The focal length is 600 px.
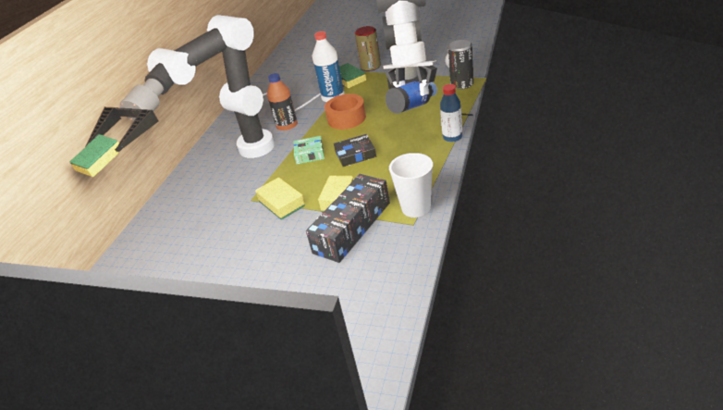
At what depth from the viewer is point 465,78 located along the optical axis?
65.65 inches

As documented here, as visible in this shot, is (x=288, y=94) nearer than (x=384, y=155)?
No

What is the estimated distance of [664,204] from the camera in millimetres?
2370

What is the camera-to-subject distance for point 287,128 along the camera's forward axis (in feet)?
5.468

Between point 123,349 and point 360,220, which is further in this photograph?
point 360,220

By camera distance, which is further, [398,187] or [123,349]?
[398,187]

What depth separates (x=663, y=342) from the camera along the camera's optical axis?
1885 millimetres

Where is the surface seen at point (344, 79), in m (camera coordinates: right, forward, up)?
(-0.051, 1.795, 0.374)

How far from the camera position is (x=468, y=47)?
1.620 meters

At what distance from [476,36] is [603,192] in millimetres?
959

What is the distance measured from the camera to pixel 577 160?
267.3cm

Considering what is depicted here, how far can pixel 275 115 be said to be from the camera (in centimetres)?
164.8

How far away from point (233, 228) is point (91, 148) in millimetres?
335

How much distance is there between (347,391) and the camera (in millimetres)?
661

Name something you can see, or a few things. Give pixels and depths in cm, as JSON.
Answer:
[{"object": "box", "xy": [348, 217], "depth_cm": 122.3}, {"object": "cup", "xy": [415, 187], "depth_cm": 123.1}, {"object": "bottle", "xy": [281, 104], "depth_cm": 162.0}]

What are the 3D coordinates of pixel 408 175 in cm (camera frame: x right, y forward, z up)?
(10.1, 130.6, 6.4)

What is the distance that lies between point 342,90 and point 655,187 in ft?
4.811

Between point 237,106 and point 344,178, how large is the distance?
1.126 ft
